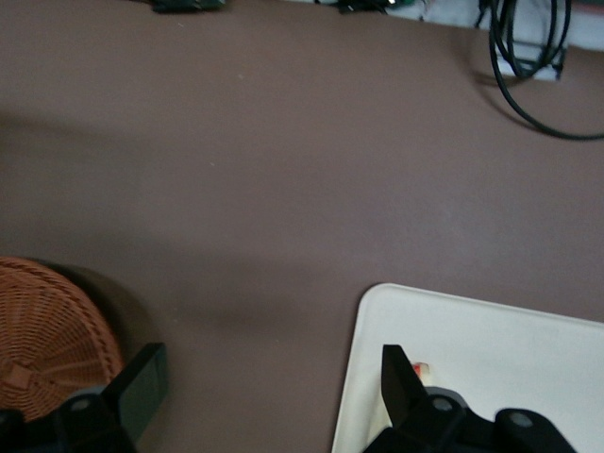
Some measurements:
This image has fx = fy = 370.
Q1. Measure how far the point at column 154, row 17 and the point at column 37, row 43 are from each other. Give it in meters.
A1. 0.155 m

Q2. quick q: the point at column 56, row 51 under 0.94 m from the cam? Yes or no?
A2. Yes

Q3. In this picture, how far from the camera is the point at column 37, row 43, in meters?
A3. 0.467 m

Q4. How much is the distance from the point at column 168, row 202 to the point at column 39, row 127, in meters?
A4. 0.196 m

